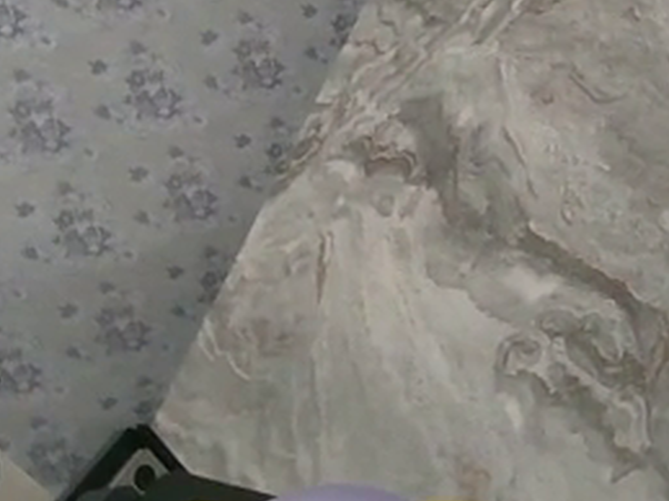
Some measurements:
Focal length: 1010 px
Q: Camera-wise, the surface at (355, 14) or the surface at (406, 197), which is closer? Use a full sentence.
A: Checking the surface at (355, 14) against the surface at (406, 197), the one with less depth is the surface at (406, 197).
Q: Camera-wise, the surface at (257, 127) or the surface at (370, 197), which is closer? Use a full sentence.
A: Checking the surface at (257, 127) against the surface at (370, 197), the one with less depth is the surface at (370, 197).
Q: Camera-wise, the surface at (96, 290) or the surface at (484, 107), which is closer? Use a full sentence.
A: Checking the surface at (96, 290) against the surface at (484, 107), the one with less depth is the surface at (484, 107).
